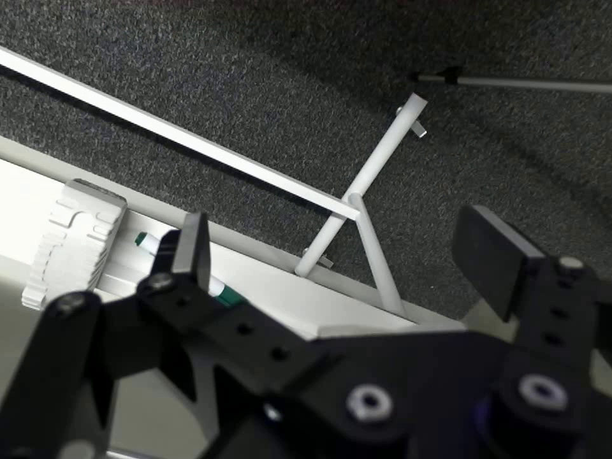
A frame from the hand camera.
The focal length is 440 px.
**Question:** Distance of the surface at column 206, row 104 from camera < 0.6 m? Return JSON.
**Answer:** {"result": false}

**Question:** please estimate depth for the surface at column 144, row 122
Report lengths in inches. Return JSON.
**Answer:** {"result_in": 38.8}

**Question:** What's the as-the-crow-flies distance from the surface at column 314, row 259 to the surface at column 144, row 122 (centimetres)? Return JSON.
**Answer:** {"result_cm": 53.4}

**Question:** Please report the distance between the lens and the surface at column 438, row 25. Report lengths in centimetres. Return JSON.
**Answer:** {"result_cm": 97.4}

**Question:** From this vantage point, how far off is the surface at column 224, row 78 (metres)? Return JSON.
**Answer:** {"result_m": 1.021}

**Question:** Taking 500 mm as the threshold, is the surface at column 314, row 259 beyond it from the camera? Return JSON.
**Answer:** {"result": true}

